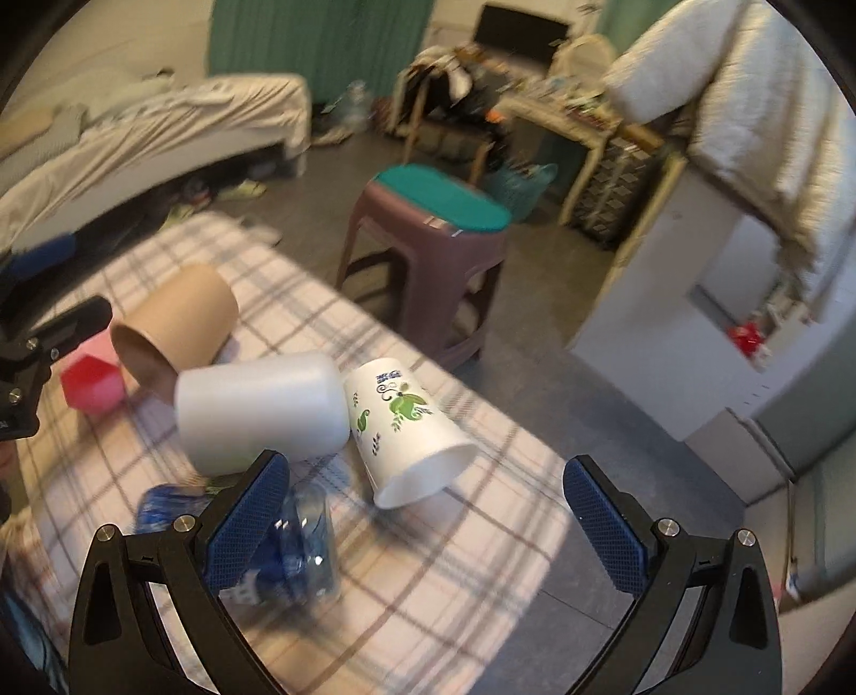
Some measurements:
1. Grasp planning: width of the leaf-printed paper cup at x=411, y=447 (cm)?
5.8 centimetres.
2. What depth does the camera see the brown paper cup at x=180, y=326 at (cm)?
18.0 centimetres.
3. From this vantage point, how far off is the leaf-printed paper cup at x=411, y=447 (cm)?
17.6 centimetres.
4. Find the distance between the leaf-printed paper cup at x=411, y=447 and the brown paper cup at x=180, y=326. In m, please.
0.177 metres.
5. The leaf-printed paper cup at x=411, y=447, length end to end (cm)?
10.1 centimetres.
